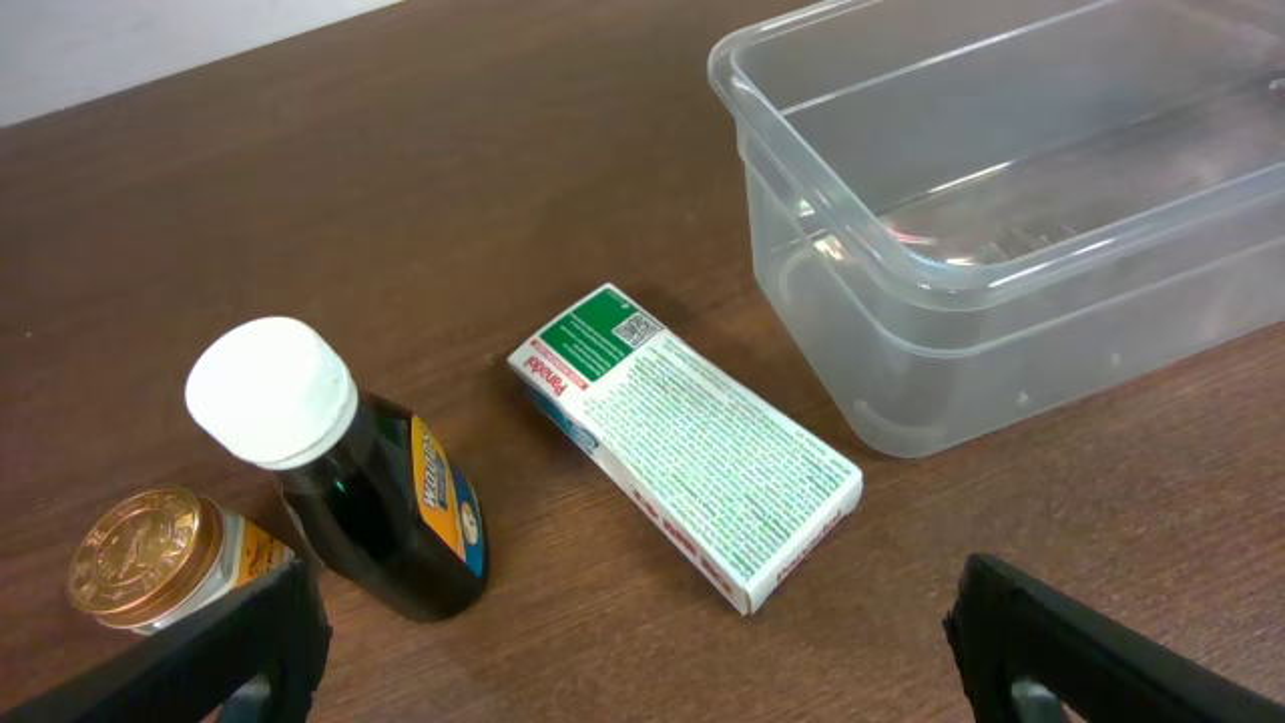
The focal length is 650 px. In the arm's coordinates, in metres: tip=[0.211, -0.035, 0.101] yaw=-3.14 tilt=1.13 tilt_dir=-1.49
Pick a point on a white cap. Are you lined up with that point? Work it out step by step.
White cap: pixel (270, 380)
Spot straight below the gripper: below the picture
Error right in the picture ~ -0.081 m
Error up in the picture ~ 0.049 m
Picture right, in the arm's axes = (cos(yaw), sin(yaw)) = (cos(-3.14), sin(-3.14)) = (-1.000, -0.002)
Picture up, in the arm's axes = (-sin(yaw), cos(yaw)) = (0.002, -1.000)
Move = error right * picture right + error up * picture up = -0.081 * (-1.000, -0.002) + 0.049 * (0.002, -1.000) = (0.081, -0.049) m
New position = tip + move = (0.211, -0.035) + (0.081, -0.049) = (0.292, -0.084) m
Distance to move = sqrt(0.081**2 + (-0.049)**2) = 0.095 m
Lined up (within 0.02 m)? 0.095 >= 0.02, so no
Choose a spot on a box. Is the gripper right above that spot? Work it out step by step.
Box: pixel (737, 483)
Spot straight below the gripper: below the picture
Error right in the picture ~ 0.015 m
Error up in the picture ~ 0.062 m
Picture right, in the arm's axes = (cos(yaw), sin(yaw)) = (cos(-3.14), sin(-3.14)) = (-1.000, -0.002)
Picture up, in the arm's axes = (-sin(yaw), cos(yaw)) = (0.002, -1.000)
Move = error right * picture right + error up * picture up = 0.015 * (-1.000, -0.002) + 0.062 * (0.002, -1.000) = (-0.015, -0.062) m
New position = tip + move = (0.211, -0.035) + (-0.015, -0.062) = (0.196, -0.097) m
Distance to move = sqrt((-0.015)**2 + (-0.062)**2) = 0.064 m
Lined up (within 0.02 m)? 0.064 >= 0.02, so no
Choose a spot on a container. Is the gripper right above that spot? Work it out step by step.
Container: pixel (1014, 151)
Spot straight below the gripper: below the picture
Error right in the picture ~ 0.157 m
Error up in the picture ~ 0.237 m
Picture right, in the arm's axes = (cos(yaw), sin(yaw)) = (cos(-3.14), sin(-3.14)) = (-1.000, -0.002)
Picture up, in the arm's axes = (-sin(yaw), cos(yaw)) = (0.002, -1.000)
Move = error right * picture right + error up * picture up = 0.157 * (-1.000, -0.002) + 0.237 * (0.002, -1.000) = (-0.157, -0.237) m
New position = tip + move = (0.211, -0.035) + (-0.157, -0.237) = (0.054, -0.272) m
Distance to move = sqrt((-0.157)**2 + (-0.237)**2) = 0.284 m
Lined up (within 0.02 m)? 0.284 >= 0.02, so no
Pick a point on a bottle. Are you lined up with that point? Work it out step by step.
Bottle: pixel (382, 501)
Spot straight below the gripper: below the picture
Error right in the picture ~ -0.073 m
Error up in the picture ~ 0.041 m
Picture right, in the arm's axes = (cos(yaw), sin(yaw)) = (cos(-3.14), sin(-3.14)) = (-1.000, -0.002)
Picture up, in the arm's axes = (-sin(yaw), cos(yaw)) = (0.002, -1.000)
Move = error right * picture right + error up * picture up = -0.073 * (-1.000, -0.002) + 0.041 * (0.002, -1.000) = (0.073, -0.041) m
New position = tip + move = (0.211, -0.035) + (0.073, -0.041) = (0.284, -0.076) m
Distance to move = sqrt(0.073**2 + (-0.041)**2) = 0.084 m
Lined up (within 0.02 m)? 0.084 >= 0.02, so no
